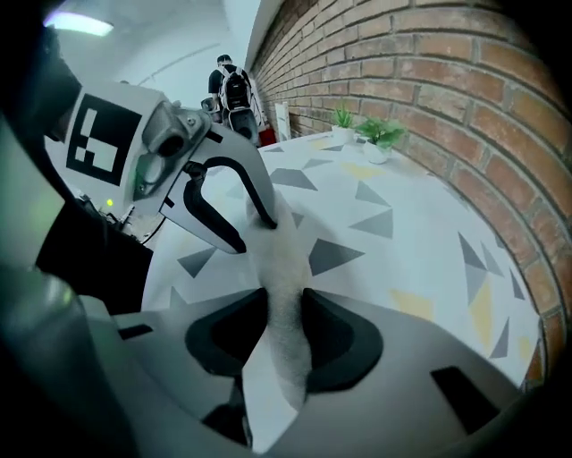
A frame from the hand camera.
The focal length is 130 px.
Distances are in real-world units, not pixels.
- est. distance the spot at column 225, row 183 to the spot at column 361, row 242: 30.4 centimetres
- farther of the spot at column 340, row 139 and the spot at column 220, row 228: The spot at column 340, row 139
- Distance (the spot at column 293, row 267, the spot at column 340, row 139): 39.1 centimetres
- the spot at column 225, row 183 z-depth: 30.0 centimetres
